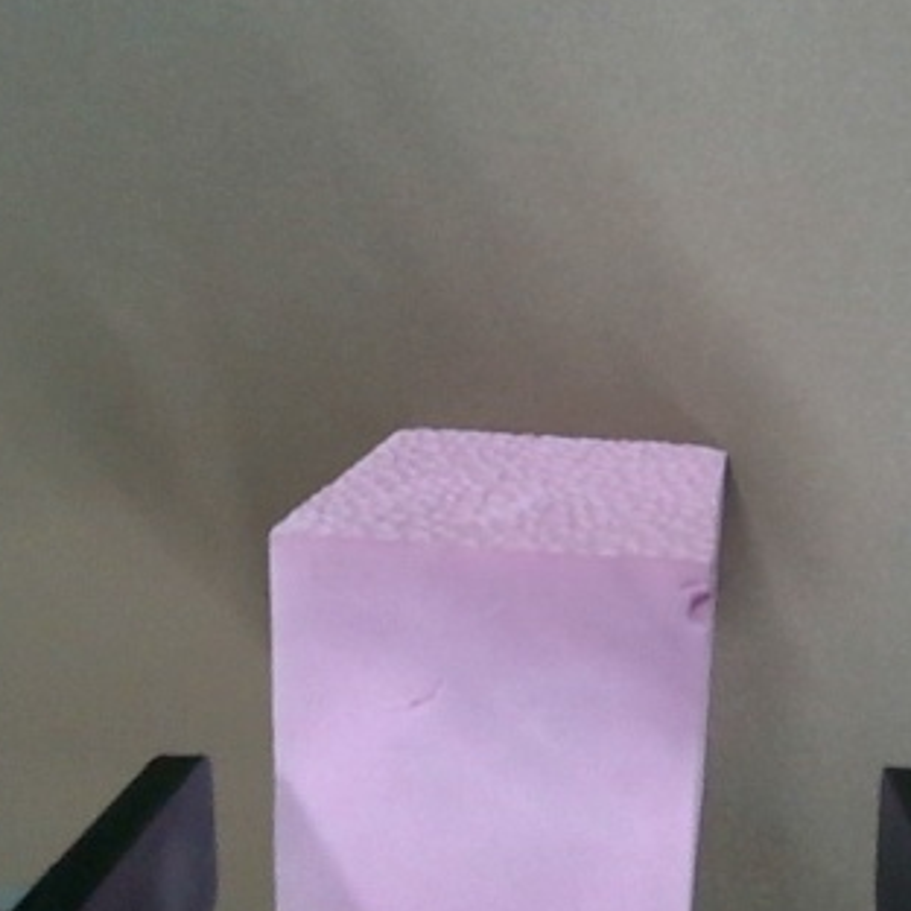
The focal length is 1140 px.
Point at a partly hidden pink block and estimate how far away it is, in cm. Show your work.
Pixel: (489, 597)
Endpoints: (274, 684), (705, 713)
Apparent size = sqrt((705 - 274)^2 + (713 - 684)^2) = 432 px
Actual size: about 5.9 cm
Depth = focal length * actual size / apparent size = 1140 * 5.9 / 432 = 15.6 cm
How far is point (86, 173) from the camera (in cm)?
20.7
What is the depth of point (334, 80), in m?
0.199
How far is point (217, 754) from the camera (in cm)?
22.6
